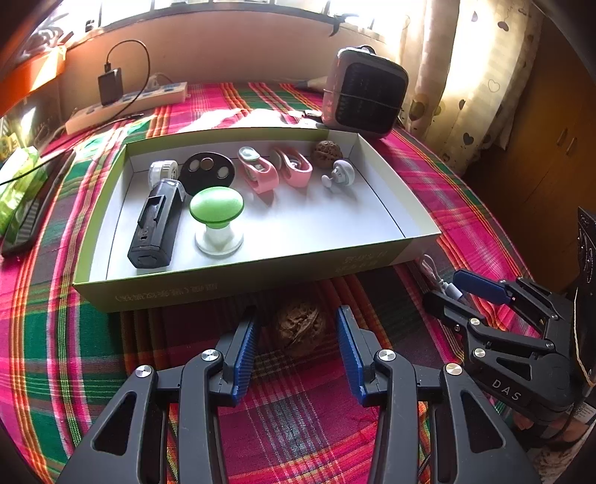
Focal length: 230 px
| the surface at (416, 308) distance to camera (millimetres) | 153 |
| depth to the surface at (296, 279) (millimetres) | 135 |
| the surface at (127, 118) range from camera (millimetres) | 251 |
